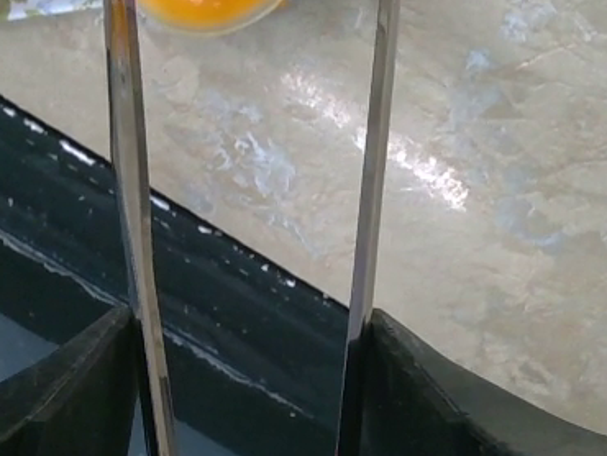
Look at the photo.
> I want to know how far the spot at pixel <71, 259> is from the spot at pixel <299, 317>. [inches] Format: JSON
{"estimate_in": 4.6}
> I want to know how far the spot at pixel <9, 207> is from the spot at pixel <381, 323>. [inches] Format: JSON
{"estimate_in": 9.5}
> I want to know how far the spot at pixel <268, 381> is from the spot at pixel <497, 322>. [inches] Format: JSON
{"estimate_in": 4.5}
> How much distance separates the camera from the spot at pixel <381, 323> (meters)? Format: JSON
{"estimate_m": 0.129}
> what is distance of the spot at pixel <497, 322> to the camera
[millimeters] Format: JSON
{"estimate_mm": 297}
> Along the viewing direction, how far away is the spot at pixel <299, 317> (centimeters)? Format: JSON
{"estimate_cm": 31.0}
